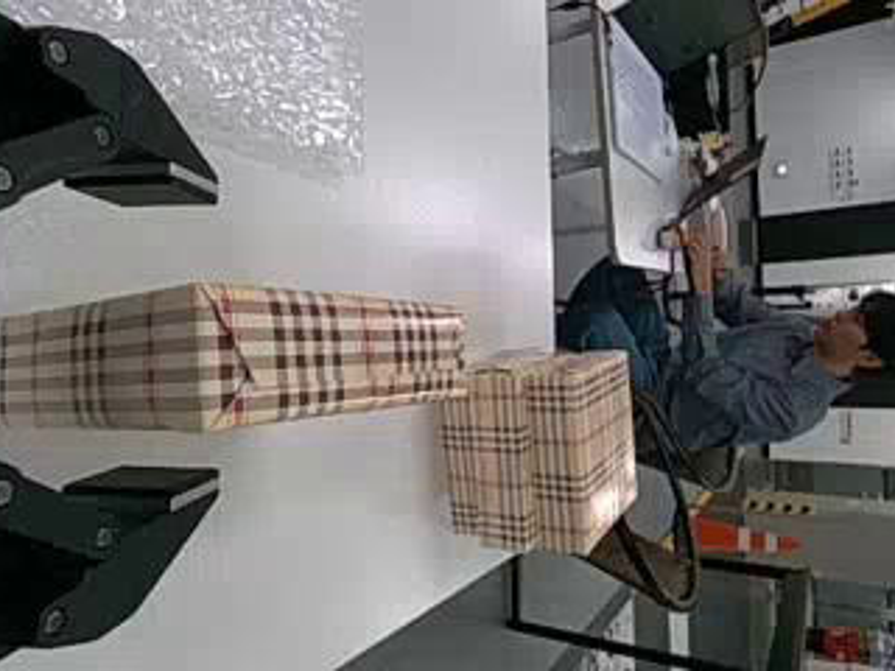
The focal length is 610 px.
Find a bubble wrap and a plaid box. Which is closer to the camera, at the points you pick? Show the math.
Bubble wrap: at (250, 62), depth ≈ 23.8 cm
Plaid box: at (197, 356), depth ≈ 12.5 cm
Comparison: 12.5 < 23.8
Closer: plaid box
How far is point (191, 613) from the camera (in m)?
0.239
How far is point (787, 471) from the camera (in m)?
9.801
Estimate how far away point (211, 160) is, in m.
0.250
